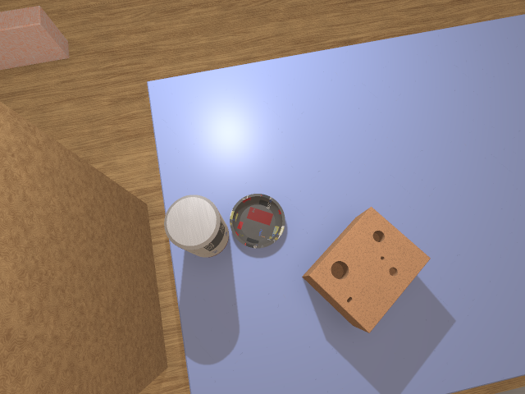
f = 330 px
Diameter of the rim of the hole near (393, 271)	1.1 cm
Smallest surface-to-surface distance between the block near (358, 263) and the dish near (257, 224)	6.3 cm
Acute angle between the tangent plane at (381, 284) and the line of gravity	90°
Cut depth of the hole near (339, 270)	2.8 cm
